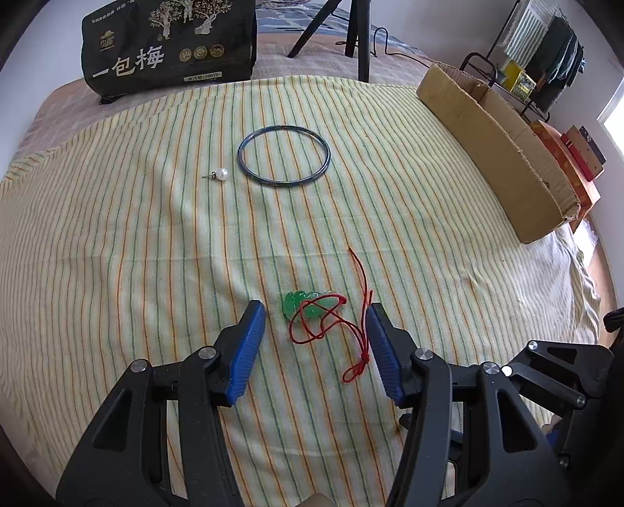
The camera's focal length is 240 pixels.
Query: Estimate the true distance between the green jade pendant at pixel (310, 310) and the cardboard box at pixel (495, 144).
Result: Somewhere around 247 mm.
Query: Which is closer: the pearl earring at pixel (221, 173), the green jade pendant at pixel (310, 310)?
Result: Pretty sure it's the green jade pendant.
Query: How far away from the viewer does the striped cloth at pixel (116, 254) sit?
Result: 117 mm from the camera.
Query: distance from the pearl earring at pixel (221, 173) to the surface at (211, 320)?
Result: Just about 97 mm.
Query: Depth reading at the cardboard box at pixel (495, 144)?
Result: Maybe 181 mm.
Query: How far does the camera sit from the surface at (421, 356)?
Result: Its depth is about 73 mm.
